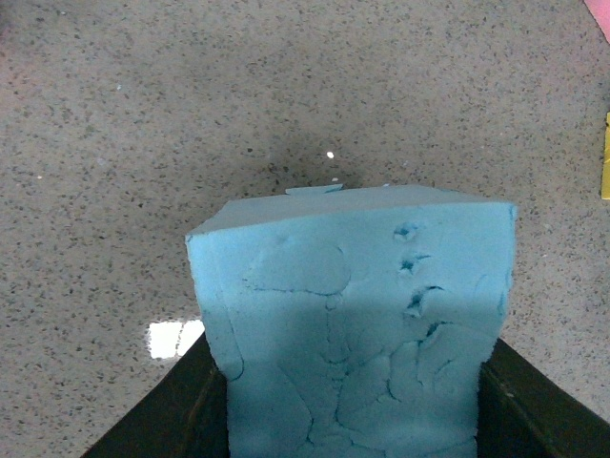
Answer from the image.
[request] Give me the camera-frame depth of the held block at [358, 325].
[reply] 7.0cm
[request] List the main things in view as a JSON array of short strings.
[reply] ["light blue block", "black gripper fingers", "speckled grey surface", "pink object at the top right corner", "yellow object at the right edge", "white patch on the surface"]
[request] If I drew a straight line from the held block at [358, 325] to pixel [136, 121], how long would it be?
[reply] 20.1cm
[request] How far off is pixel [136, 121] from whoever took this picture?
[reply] 21.9cm
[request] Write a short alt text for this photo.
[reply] Gripper holding a cracked light blue block over a grey surface
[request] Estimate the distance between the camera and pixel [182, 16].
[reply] 22.3cm
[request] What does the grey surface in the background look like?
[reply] Speckled with small light and dark flecks
